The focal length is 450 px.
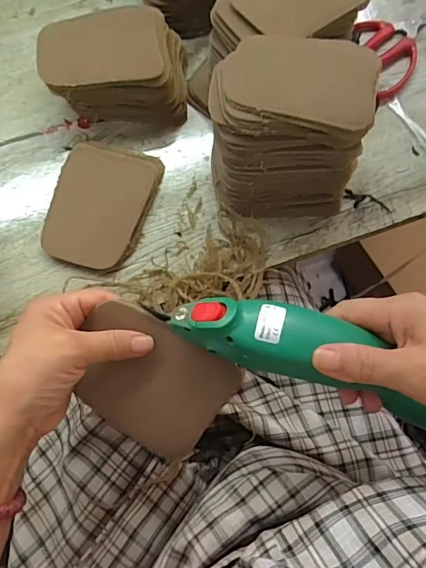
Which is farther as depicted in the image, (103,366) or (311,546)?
(103,366)

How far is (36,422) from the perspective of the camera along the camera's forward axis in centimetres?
28.4

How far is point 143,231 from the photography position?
1.464ft

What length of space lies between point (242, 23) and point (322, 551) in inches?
16.47

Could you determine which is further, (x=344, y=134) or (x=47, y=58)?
(x=47, y=58)

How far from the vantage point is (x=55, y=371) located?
0.902 feet

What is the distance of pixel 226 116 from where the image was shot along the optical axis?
1.209ft

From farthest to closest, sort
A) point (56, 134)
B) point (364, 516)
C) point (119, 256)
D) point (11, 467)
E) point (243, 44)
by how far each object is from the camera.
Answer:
point (56, 134) > point (119, 256) > point (243, 44) > point (11, 467) > point (364, 516)

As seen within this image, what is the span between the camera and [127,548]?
35.3cm

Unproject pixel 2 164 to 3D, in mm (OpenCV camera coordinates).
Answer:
(-216, -122, 466)

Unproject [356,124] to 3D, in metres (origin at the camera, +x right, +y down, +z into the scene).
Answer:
(0.109, -0.121, 0.345)

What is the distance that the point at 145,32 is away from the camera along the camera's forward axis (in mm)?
447

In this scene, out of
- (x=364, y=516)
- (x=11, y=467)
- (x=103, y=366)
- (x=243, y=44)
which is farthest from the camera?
(x=243, y=44)

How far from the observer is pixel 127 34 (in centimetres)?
44.6

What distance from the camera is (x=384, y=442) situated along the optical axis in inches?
16.41

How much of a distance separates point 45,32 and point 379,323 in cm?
41.5

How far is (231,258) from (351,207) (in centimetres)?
13.6

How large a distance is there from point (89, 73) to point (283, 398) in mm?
355

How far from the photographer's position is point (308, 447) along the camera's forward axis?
15.34 inches

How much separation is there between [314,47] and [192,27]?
0.645 feet

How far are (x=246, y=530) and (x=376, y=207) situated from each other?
12.68 inches

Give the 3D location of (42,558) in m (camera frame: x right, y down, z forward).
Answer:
(-0.145, 0.233, 0.386)

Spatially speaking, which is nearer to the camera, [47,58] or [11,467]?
[11,467]
